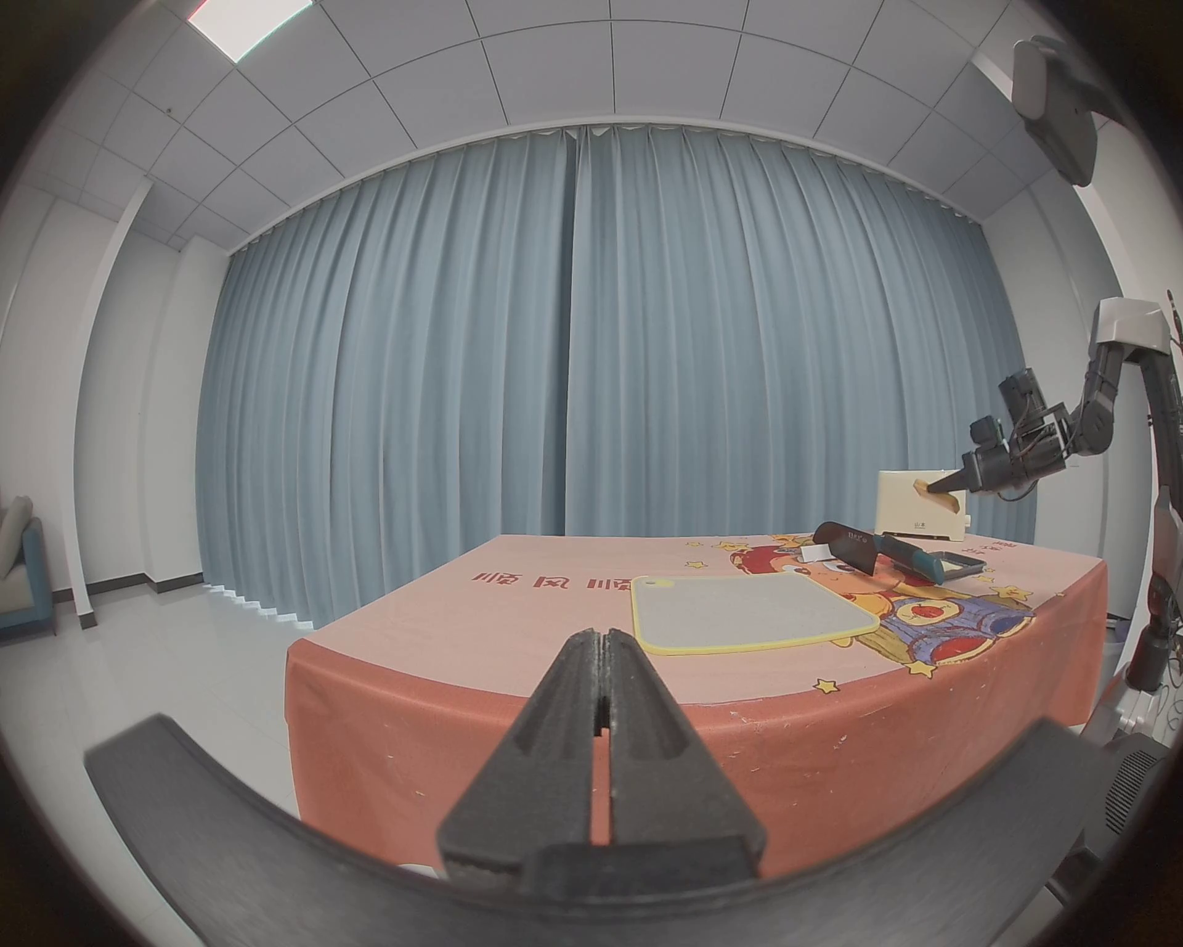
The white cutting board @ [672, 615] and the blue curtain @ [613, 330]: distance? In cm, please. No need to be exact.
118
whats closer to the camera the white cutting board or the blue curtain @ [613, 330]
white cutting board
